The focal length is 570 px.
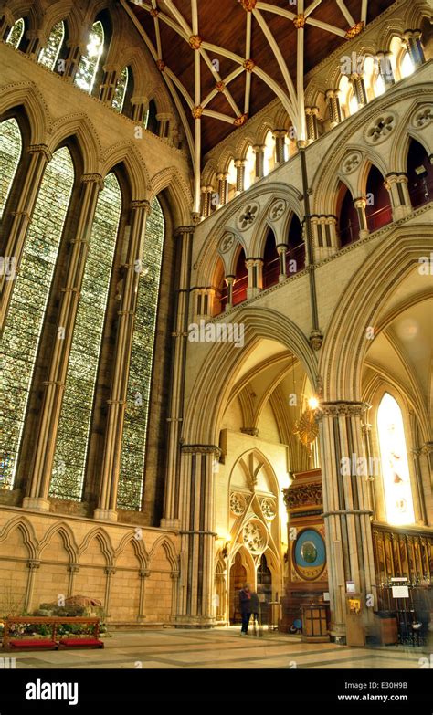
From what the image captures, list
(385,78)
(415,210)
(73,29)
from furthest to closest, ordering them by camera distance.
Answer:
(73,29) → (385,78) → (415,210)

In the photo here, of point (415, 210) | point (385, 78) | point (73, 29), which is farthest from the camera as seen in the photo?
point (73, 29)

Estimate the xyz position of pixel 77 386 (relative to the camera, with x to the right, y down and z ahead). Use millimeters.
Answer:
(-3668, 770, 14945)

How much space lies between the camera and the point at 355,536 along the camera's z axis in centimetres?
1135

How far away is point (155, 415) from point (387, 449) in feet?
26.7

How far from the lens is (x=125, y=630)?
13273mm

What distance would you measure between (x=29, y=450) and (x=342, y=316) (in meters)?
7.97

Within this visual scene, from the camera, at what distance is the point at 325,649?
9.03m

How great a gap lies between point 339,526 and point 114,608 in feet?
19.3

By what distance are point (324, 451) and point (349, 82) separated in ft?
35.6

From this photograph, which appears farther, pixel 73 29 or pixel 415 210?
pixel 73 29

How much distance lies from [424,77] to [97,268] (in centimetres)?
975

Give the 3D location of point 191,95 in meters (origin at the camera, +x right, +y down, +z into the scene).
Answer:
(-0.89, -9.32, 20.19)

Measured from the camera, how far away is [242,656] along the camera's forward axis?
7367 millimetres

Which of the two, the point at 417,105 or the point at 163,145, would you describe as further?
the point at 163,145

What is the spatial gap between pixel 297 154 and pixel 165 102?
675cm

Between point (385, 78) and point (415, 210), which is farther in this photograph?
point (385, 78)

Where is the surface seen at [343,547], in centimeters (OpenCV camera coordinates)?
(254, 382, 1140)

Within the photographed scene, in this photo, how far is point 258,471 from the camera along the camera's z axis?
64.3ft

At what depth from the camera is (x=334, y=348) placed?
42.4ft

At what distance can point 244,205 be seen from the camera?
17578 millimetres

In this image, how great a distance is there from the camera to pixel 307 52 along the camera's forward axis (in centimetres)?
1723

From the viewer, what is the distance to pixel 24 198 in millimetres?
14875
